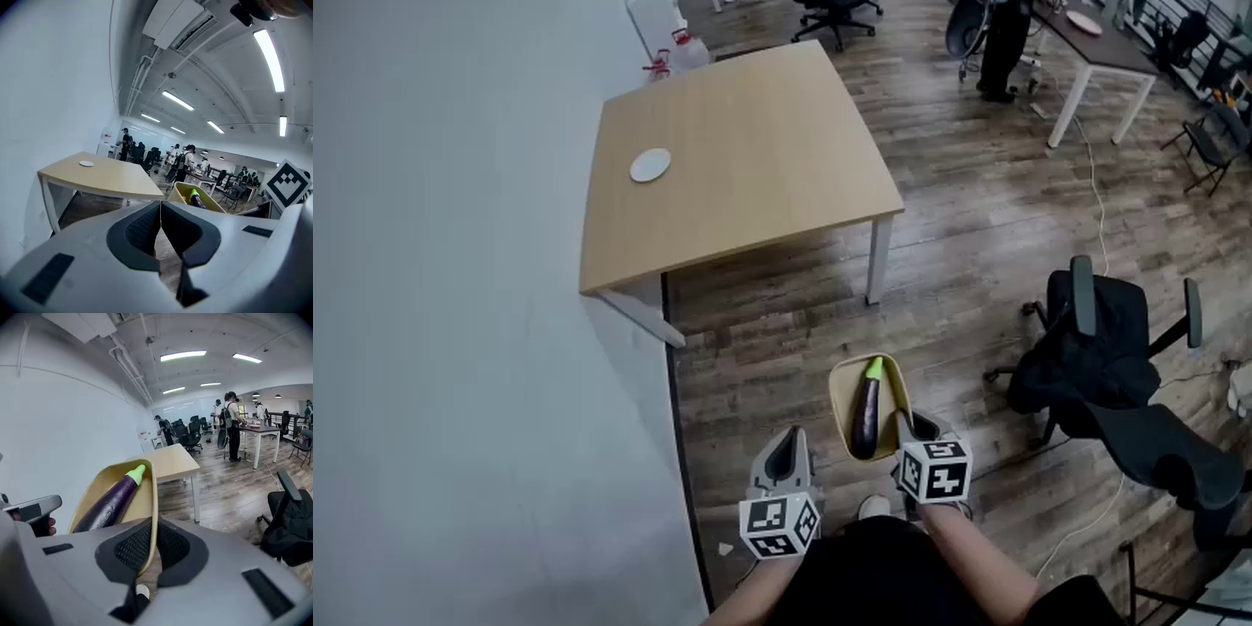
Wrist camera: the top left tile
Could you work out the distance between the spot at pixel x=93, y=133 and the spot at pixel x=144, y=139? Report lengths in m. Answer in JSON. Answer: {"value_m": 3.96}
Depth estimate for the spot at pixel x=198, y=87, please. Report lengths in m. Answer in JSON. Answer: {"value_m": 2.52}
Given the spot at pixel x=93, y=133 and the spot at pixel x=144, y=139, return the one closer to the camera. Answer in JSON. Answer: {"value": "spot at pixel x=93, y=133"}
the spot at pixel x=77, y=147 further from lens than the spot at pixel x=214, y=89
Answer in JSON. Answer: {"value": false}
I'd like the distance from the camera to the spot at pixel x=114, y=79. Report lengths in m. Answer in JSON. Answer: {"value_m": 1.47}
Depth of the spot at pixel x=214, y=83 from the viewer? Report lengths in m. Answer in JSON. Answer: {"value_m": 2.05}
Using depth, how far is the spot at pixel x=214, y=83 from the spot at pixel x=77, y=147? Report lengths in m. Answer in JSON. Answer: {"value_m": 3.60}
